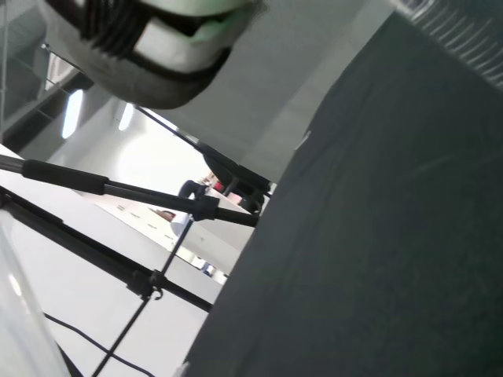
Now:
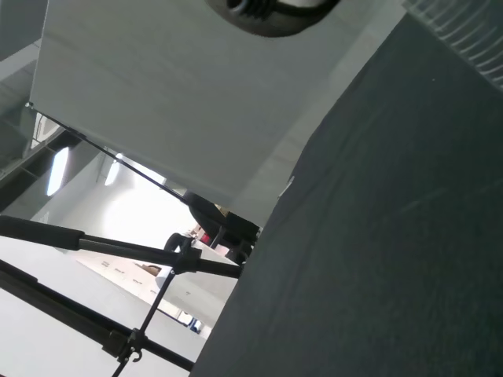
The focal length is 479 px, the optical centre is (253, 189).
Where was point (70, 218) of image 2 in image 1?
[84, 162]
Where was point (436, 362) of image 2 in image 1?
[435, 306]
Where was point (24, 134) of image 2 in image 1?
[38, 75]
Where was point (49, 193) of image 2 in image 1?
[64, 136]
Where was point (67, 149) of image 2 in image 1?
[81, 91]
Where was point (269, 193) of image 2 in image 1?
[284, 144]
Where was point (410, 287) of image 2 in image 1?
[418, 243]
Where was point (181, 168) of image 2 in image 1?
[196, 116]
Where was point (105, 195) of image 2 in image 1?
[119, 139]
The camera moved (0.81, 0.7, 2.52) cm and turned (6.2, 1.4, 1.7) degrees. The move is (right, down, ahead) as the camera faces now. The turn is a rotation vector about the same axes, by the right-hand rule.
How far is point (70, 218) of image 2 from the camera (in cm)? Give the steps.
Same point in image 1: (84, 162)
Lens distortion: small
With the camera's turn undone = (84, 162) rotated by (-6.2, -1.4, -1.7) degrees = (71, 219)
Shift in x = 71 − 70 = 1 px, too small to triangulate
Depth ≈ 699.5 cm
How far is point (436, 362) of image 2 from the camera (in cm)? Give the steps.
Same point in image 1: (435, 306)
Lens distortion: small
With the camera's turn undone = (435, 306) rotated by (-6.2, -1.4, -1.7) degrees = (432, 356)
Shift in y = 356 − 362 = -6 px, too small to triangulate
Depth ≈ 15.2 cm
